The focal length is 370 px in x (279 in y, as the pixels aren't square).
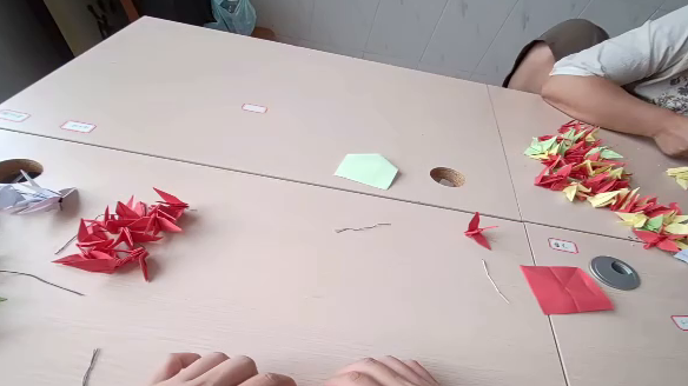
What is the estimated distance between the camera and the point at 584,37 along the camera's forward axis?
890 mm

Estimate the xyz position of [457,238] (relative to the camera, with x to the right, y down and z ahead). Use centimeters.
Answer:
(14.1, 7.7, 46.4)

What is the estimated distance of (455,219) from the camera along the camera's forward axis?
49.6 centimetres

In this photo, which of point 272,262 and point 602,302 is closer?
point 272,262

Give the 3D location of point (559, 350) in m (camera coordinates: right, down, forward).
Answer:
(0.220, 0.209, 0.349)

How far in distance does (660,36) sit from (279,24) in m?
1.42

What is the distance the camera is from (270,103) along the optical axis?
64.4cm

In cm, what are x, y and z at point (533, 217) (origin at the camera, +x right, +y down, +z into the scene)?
(26.4, 5.1, 53.7)

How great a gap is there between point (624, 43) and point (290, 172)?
73.2cm

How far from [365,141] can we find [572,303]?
1.313 ft

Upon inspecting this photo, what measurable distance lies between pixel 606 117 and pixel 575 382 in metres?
0.70

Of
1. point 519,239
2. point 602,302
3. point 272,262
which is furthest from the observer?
point 519,239

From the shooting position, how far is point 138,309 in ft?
0.98

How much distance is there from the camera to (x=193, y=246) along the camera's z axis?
37.4 cm

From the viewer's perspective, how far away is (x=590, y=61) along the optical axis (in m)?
0.83

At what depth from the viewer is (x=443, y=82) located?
0.85 metres

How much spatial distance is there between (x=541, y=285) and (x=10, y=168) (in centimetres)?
63.6

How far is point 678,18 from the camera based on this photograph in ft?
2.61

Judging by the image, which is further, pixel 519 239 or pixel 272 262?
pixel 519 239

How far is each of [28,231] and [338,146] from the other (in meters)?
0.41

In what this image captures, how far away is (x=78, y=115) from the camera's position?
53.3 cm

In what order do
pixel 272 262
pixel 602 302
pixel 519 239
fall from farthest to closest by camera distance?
pixel 519 239 → pixel 602 302 → pixel 272 262
